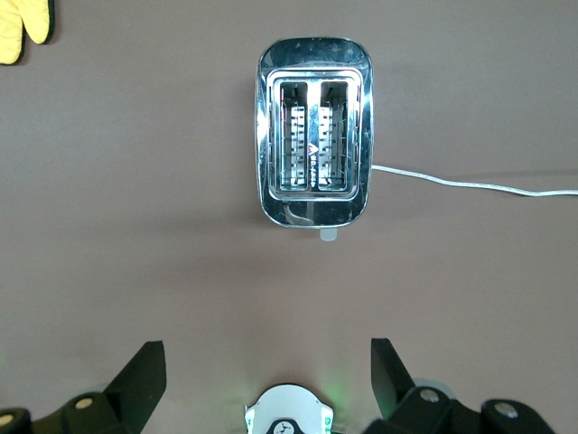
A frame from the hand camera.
[INFO] less depth (the toaster located at (x=313, y=131) vs the point at (x=364, y=255)): the toaster located at (x=313, y=131)
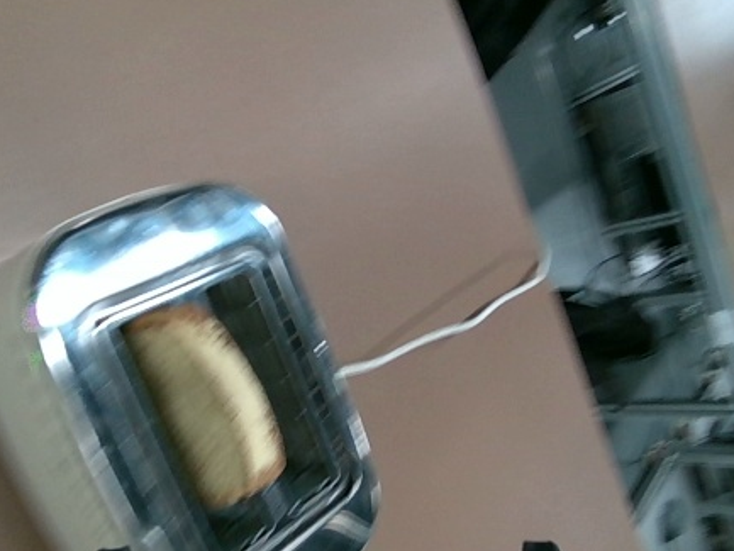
[INFO] less depth (the bread located at (x=204, y=409) vs the point at (x=295, y=136)): the bread located at (x=204, y=409)
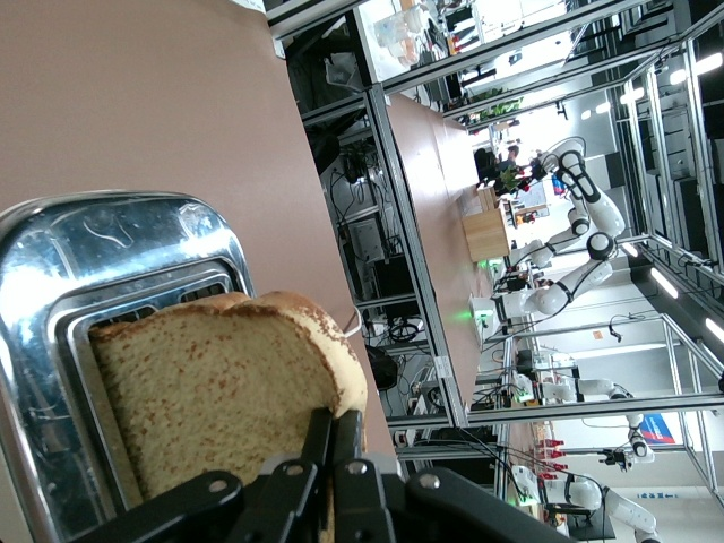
[INFO] less depth (the toaster located at (x=68, y=260) vs the point at (x=408, y=74)): the toaster located at (x=68, y=260)
